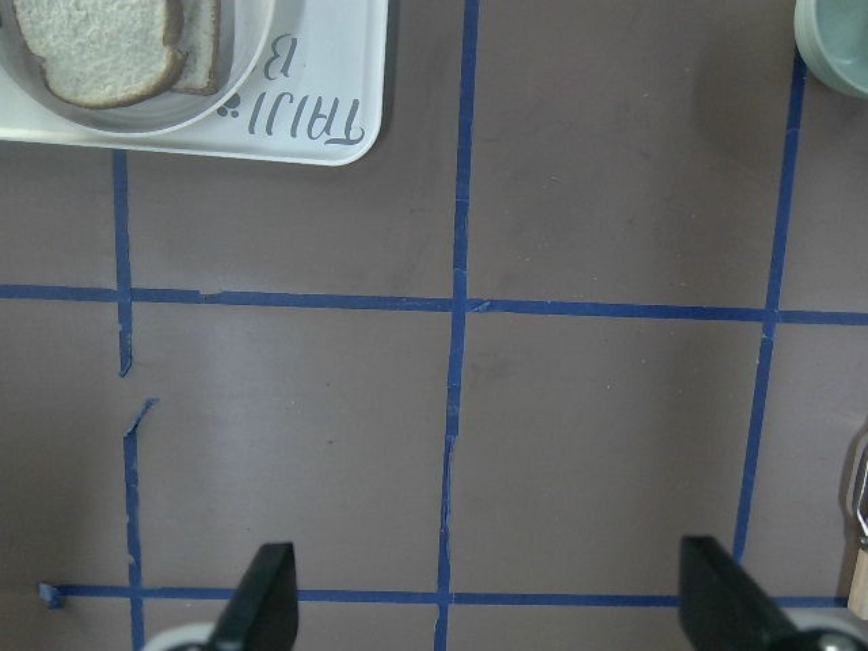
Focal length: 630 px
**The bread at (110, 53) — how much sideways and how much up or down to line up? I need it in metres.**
0.220 m left and 0.203 m up in the end effector's frame.

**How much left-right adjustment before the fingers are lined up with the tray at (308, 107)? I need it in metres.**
0.102 m left, roughly.

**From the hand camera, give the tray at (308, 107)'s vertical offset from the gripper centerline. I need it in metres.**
The tray at (308, 107) is 0.177 m up.

